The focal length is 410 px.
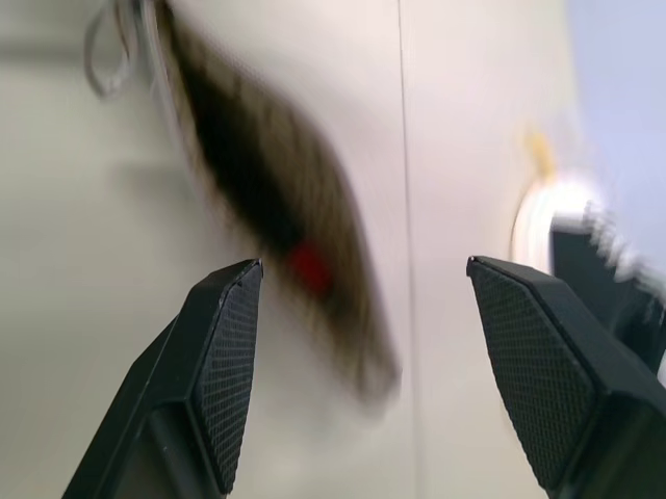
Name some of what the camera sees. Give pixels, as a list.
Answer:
- blurred pouch [270, 207]

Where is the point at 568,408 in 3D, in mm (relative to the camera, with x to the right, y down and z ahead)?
(36, 24, 61)

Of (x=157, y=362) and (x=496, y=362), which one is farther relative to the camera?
(x=496, y=362)

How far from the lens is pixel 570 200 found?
395 millimetres

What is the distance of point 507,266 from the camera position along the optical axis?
90 mm

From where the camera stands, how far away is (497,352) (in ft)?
0.285

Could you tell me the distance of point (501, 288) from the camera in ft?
0.277

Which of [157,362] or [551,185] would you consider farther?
[551,185]

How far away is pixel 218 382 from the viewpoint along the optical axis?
6.7 centimetres

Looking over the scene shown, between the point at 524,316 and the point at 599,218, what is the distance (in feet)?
1.252

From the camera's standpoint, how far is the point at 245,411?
0.083 meters

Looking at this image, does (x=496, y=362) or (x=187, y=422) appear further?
(x=496, y=362)

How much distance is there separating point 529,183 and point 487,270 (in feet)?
1.343

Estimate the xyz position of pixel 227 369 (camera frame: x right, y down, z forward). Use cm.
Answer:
(-1.8, 2.1, 7.2)

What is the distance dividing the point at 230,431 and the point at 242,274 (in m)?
0.031

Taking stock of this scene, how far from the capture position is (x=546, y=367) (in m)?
0.066

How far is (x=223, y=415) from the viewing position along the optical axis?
0.069 meters
